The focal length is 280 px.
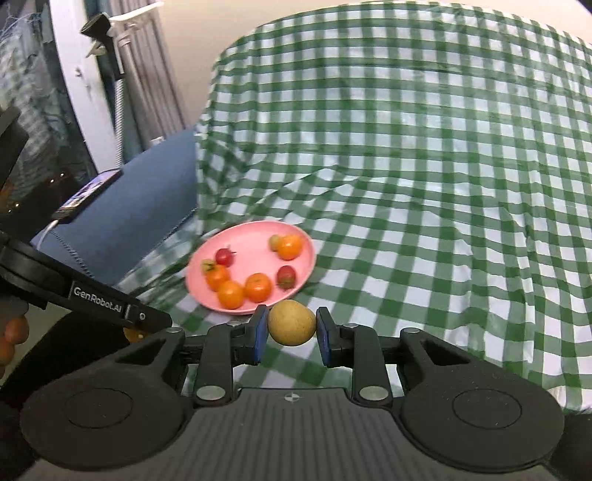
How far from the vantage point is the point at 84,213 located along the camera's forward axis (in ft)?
1.17

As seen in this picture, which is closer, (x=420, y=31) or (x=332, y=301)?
(x=332, y=301)

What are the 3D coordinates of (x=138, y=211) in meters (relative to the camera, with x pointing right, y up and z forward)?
(-0.269, 0.062, 0.419)

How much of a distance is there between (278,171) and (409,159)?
0.30 metres

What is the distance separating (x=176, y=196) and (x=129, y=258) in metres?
0.15

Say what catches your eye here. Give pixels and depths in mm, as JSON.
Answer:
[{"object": "pale yellow fruit", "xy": [292, 322], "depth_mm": 130}]

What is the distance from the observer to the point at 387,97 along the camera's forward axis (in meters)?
0.56

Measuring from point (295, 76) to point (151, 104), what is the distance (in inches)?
24.02

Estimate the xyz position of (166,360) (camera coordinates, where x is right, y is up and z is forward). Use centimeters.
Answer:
(-3.7, -3.2, 6.9)

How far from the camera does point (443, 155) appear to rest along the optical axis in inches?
20.49

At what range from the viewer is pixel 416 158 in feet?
1.80

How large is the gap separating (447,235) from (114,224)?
54.4cm

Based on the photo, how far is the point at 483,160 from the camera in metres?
0.47

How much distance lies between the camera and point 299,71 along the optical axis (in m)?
0.61

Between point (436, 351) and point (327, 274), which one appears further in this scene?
point (327, 274)

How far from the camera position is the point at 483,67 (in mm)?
434

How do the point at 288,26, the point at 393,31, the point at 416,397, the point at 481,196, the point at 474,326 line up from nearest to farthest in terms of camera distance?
1. the point at 416,397
2. the point at 474,326
3. the point at 481,196
4. the point at 393,31
5. the point at 288,26

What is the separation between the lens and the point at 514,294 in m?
0.28
